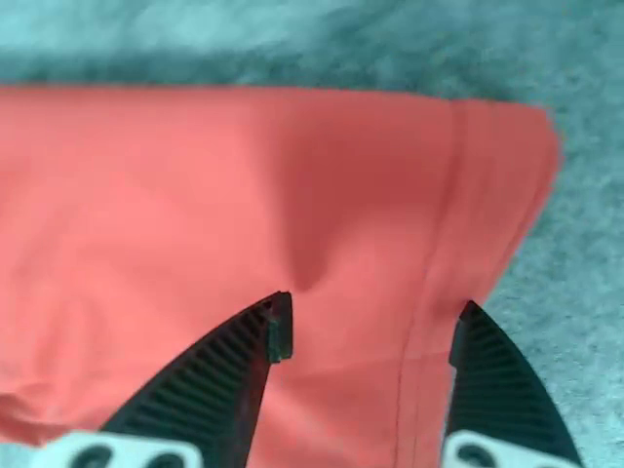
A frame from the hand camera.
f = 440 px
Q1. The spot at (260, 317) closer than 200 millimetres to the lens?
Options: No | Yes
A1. Yes

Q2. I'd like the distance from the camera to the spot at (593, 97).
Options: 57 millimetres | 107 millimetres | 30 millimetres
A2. 107 millimetres

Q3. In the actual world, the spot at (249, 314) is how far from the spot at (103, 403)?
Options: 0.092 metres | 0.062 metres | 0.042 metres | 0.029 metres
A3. 0.092 metres

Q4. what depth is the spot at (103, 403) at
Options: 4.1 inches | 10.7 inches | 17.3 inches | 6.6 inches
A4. 6.6 inches

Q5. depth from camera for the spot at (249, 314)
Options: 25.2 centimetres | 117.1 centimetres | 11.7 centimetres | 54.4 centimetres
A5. 11.7 centimetres

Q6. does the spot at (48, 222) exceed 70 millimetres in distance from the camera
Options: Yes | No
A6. Yes

